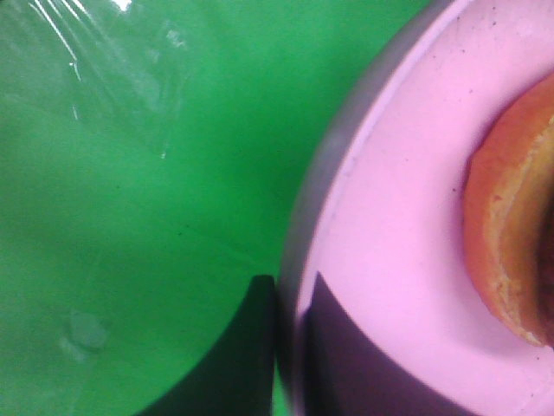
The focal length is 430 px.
line length point (378, 386) to point (55, 325) (m) ... 0.18
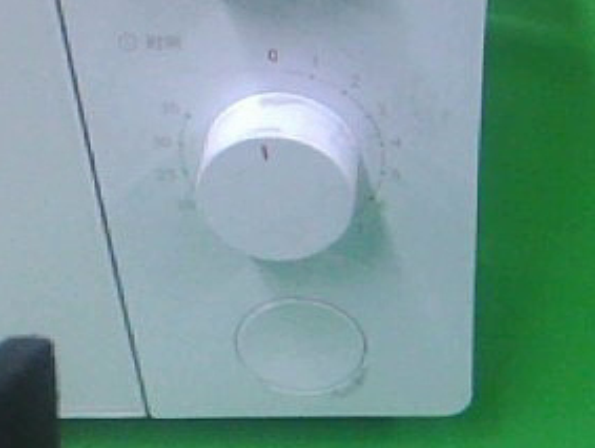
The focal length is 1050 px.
line length point (385, 72) to point (507, 234) (m) ... 0.17
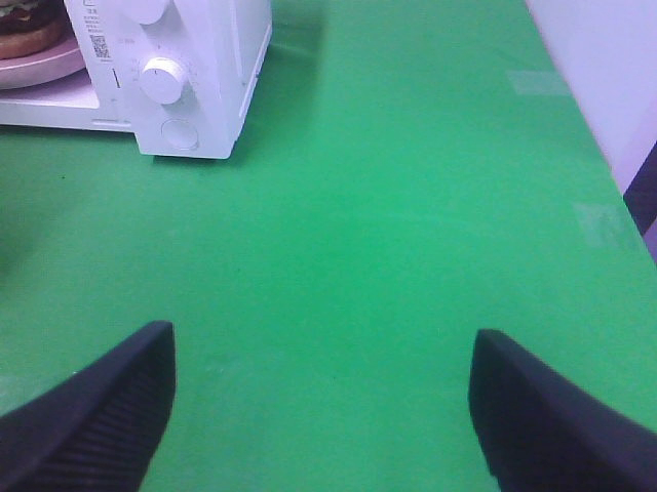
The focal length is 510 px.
line length point (351, 291) to point (495, 318) (m) ... 0.12
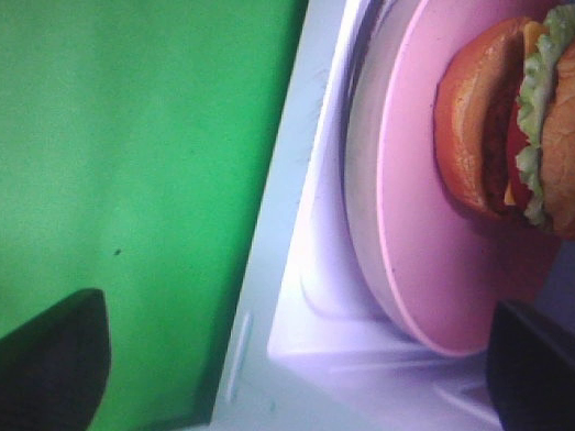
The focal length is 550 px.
line length point (332, 79) to point (191, 166) (m) ... 0.07
